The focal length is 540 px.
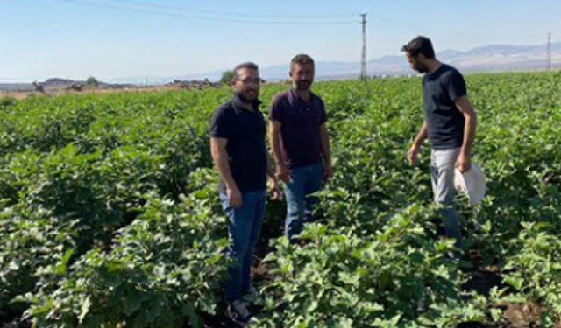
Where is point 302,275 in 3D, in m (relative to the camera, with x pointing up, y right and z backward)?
(-0.62, 0.12, -3.01)

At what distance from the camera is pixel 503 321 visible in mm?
3779

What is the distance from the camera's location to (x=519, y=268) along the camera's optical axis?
3.92 m

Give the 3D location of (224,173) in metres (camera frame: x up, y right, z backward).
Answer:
(-0.07, -0.38, -3.74)

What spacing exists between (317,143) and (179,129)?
324 cm

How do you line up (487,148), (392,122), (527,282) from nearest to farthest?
1. (527,282)
2. (487,148)
3. (392,122)

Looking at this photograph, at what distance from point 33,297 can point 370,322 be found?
194cm

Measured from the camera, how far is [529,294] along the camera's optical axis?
3.68 metres

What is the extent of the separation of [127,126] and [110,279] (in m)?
6.35

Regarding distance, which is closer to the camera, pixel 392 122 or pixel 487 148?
pixel 487 148

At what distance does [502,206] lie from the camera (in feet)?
16.1

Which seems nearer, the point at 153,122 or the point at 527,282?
the point at 527,282

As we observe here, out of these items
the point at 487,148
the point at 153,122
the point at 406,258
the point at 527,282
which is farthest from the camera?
the point at 153,122

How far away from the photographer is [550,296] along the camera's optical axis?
3455mm

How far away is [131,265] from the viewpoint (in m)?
3.21

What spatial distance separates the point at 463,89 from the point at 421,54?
17.2 inches

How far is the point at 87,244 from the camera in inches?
200

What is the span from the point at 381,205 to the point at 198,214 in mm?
2006

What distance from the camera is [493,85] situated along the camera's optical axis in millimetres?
22344

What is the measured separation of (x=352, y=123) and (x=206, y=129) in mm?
2197

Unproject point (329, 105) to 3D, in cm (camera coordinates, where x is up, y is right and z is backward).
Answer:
(141, 117, -1304)

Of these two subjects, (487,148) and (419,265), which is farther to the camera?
(487,148)

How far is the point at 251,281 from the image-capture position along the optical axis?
4.87m
